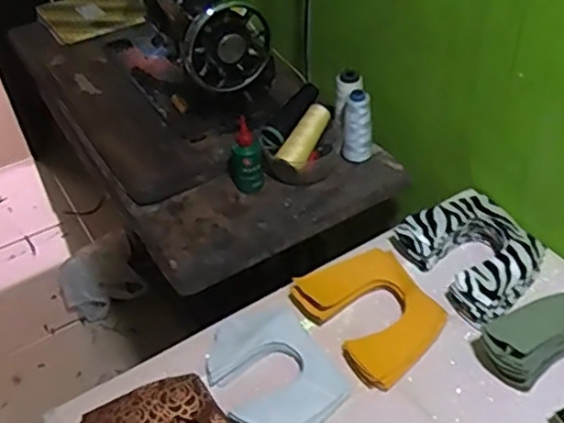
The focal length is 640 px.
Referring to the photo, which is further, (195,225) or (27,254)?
(27,254)

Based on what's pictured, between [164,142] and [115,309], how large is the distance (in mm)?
818

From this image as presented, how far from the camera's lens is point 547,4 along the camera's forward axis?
0.692 m

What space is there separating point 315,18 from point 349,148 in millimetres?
266

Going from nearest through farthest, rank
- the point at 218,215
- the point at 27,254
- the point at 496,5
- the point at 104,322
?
the point at 496,5, the point at 218,215, the point at 104,322, the point at 27,254

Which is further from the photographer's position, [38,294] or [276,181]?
[38,294]

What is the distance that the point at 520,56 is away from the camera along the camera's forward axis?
0.754m

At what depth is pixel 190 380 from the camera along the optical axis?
0.697 metres

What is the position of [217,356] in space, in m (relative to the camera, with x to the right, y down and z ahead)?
(-0.070, 0.159, 0.718)

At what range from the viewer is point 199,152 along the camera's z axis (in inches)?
39.11

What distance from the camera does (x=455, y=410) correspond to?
67.1 centimetres

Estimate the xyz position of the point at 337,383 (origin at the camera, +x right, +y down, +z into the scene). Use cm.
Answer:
(6.0, 18.5, 69.9)

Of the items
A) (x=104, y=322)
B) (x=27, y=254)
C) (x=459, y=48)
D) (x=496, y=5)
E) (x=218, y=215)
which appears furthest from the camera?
(x=27, y=254)

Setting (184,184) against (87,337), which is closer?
(184,184)

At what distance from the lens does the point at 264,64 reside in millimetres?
991

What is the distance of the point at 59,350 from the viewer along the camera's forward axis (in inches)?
68.56

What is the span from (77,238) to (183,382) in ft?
5.056

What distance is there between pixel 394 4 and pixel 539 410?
589mm

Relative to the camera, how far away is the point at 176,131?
1.052 m

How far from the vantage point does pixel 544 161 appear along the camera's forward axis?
30.67 inches

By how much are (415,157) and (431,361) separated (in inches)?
14.95

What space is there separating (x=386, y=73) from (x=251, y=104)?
221mm

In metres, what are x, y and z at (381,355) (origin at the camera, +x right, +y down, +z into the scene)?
(0.111, 0.158, 0.711)
